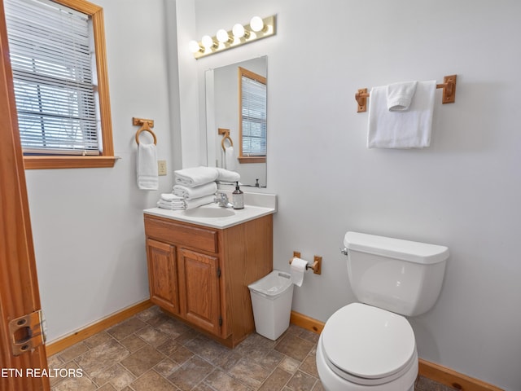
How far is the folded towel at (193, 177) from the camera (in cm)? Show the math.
Edge pixels: (175, 179), (217, 174)
True size ≈ 31.9 cm
Size in pixels = √((217 - 175)² + (179 - 174)²) = 42 px
Focal length ≈ 260 px
Distance from the camera = focal length · true size / size in pixels = 260 · 31.9 / 42 = 197.5 cm
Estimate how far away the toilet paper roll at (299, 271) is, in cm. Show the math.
Edge pixels: (302, 259), (294, 284)
True size ≈ 17.9 cm
Size in pixels = √((302 - 294)² + (284 - 259)²) = 26 px
Distance from the camera = focal length · true size / size in pixels = 260 · 17.9 / 26 = 179.0 cm
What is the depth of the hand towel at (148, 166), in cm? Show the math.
Edge pixels: (147, 143), (147, 190)
True size ≈ 34.9 cm
Size in pixels = 190 - 143 = 47 px
Distance from the camera = focal length · true size / size in pixels = 260 · 34.9 / 47 = 193.1 cm
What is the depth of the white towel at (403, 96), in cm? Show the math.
Edge pixels: (386, 89), (416, 89)
True size ≈ 14.4 cm
Size in pixels = 416 - 386 = 30 px
Distance from the camera = focal length · true size / size in pixels = 260 · 14.4 / 30 = 124.8 cm
